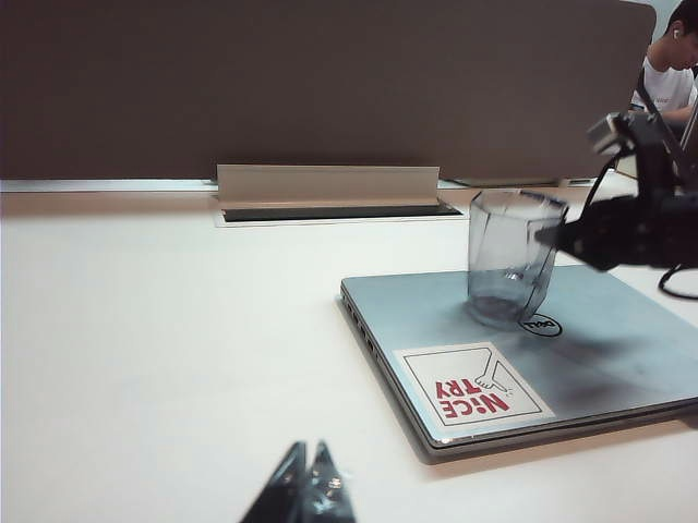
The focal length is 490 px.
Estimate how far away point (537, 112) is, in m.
0.911
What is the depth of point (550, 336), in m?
0.447
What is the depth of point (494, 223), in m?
0.426
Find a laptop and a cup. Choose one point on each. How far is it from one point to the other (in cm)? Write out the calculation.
Laptop: at (604, 360), depth ≈ 42.0 cm
Cup: at (509, 264), depth ≈ 43.6 cm
Gap in the image plane ≈ 11.0 cm
Depth gap = 43.6 - 42.0 = 1.6 cm
Distance = √(gap in the image plane² + depth gap²) = √(11.0² + 1.6²) = 11.1 cm
